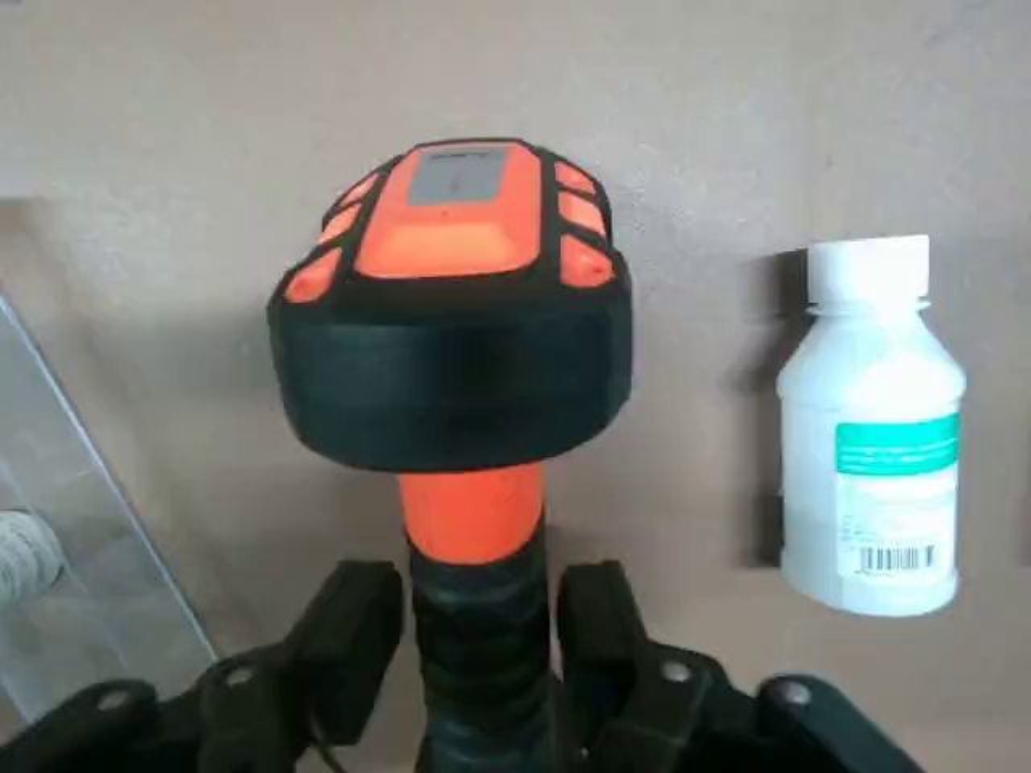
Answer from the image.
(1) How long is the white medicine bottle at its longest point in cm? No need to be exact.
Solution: 10 cm.
